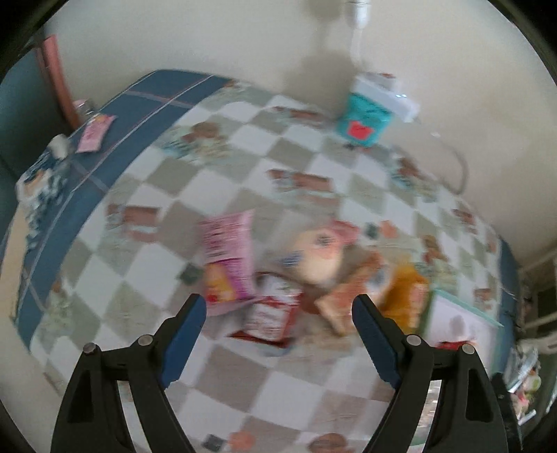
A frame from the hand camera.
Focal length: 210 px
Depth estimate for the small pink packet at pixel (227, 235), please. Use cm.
20.4
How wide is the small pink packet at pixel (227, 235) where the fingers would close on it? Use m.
0.046
